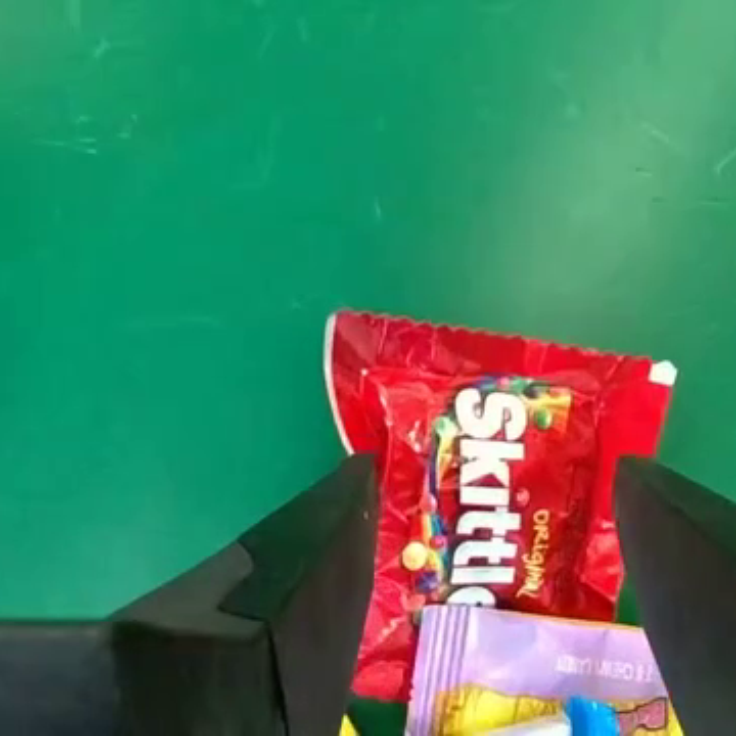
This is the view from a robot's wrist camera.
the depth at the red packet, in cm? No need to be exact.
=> 13 cm
